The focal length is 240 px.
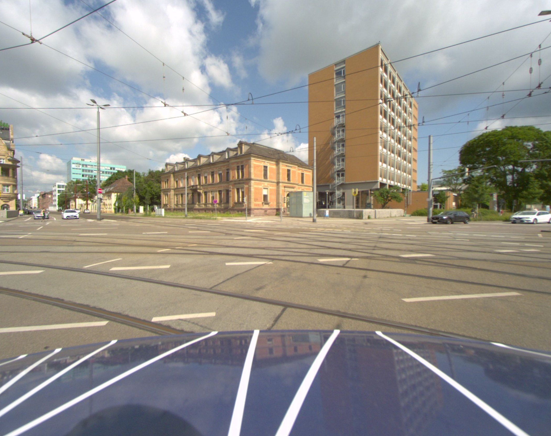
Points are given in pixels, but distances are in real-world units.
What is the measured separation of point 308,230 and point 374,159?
43052mm

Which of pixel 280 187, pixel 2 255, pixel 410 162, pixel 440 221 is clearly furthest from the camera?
pixel 410 162

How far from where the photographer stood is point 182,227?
1972cm

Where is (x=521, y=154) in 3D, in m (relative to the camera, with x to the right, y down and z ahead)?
(53.26, -13.99, 56.07)

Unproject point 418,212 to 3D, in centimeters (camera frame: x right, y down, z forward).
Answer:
(2735, -110, 4833)

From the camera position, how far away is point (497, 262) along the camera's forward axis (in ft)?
27.7

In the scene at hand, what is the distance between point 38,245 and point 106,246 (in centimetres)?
345

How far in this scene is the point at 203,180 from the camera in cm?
5175

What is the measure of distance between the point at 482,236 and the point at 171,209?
197ft

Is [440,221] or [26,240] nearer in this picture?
[26,240]

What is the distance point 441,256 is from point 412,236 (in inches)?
263

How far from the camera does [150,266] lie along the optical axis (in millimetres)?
6713

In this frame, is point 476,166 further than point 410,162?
No

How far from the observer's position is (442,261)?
335 inches

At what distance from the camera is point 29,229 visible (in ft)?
55.3

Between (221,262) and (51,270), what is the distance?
4.63m

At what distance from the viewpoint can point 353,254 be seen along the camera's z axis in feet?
30.8

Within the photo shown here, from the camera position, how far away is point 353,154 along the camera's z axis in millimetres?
58049

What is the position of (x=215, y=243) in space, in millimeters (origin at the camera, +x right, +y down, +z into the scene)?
(-2887, 1189, 10990)

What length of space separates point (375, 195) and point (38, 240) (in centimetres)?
5329

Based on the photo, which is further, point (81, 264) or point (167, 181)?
point (167, 181)

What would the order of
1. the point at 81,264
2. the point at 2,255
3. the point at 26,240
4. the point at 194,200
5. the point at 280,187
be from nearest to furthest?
1. the point at 81,264
2. the point at 2,255
3. the point at 26,240
4. the point at 280,187
5. the point at 194,200

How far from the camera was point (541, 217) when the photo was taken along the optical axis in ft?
92.8
